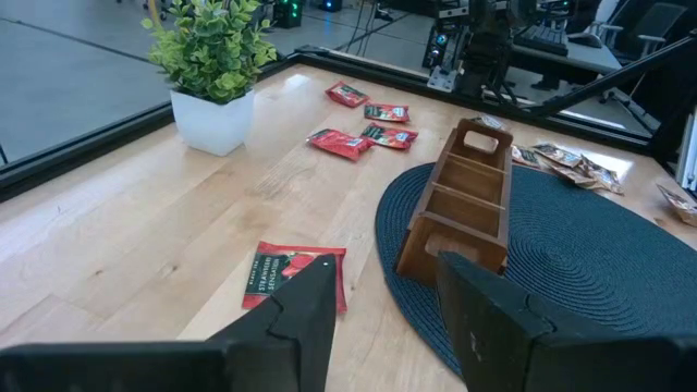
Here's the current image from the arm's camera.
From point [93, 156], how far is the red tea sachet @ [268, 270]? Use a full sentence.
Answer:
The distance of point [93, 156] from the red tea sachet @ [268, 270] is about 24.6 centimetres.
what depth is the red tea sachet @ [268, 270] at
Use a full sentence.
Answer:
The range from the camera to the red tea sachet @ [268, 270] is 28.3 centimetres.
which is deeper point [399, 52] or point [539, 149]
Use a full sentence.
Answer:
Given point [399, 52] and point [539, 149], the farther one from the lens is point [399, 52].
Calculate the distance from point [539, 149] to point [399, 52]. Use a full sentence.
Answer:
distance from point [539, 149] to point [399, 52] is roughly 361.5 centimetres
